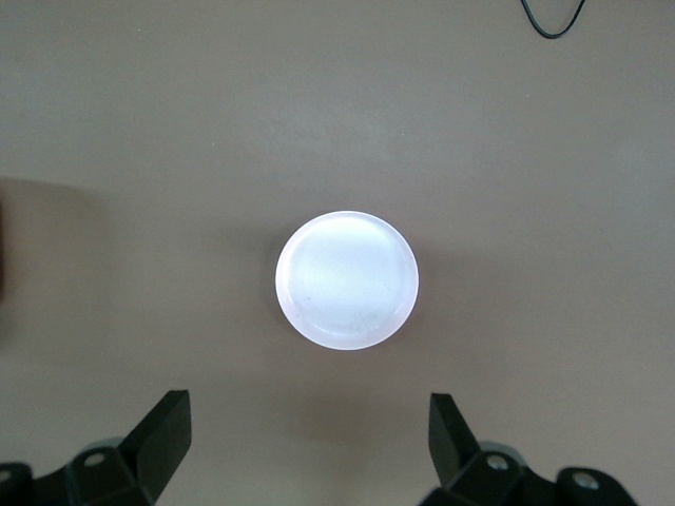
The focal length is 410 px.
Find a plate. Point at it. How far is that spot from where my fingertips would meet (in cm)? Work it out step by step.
Where the fingertips would meet: at (313, 403), depth ≈ 16.4 cm
Plate: at (348, 278), depth ≈ 54.3 cm
Ahead = object depth - fingertip depth = 54.3 - 16.4 = 37.9 cm
Right of the fingertips ≈ 2.2 cm
Down from the fingertips ≈ -2.8 cm
Total distance = sqrt(ahead^2 + right^2 + down^2) = sqrt(37.9^2 + 2.2^2 + (-2.8)^2) = 38.1 cm
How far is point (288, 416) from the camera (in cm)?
58.6
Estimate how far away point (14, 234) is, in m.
0.552
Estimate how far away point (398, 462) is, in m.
0.592
